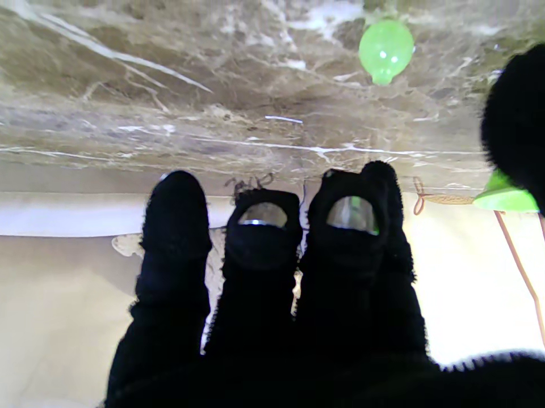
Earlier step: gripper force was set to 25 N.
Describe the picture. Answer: Black, fuzzy-looking gripper fingers, two with shiny tips, reach toward a brown marbled surface with a small round green object on it.
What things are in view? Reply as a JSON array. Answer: ["black gripper fingers", "small round green object", "brown marbled surface", "partly hidden green object", "thin orange-brown cord"]
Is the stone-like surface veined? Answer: Yes, it has pale veins running through it.
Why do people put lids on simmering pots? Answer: A lid keeps heat and steam in, so food cooks faster and loses less water.
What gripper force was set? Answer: 25 N
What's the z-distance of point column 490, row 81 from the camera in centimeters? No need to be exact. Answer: Roughly 14 cm
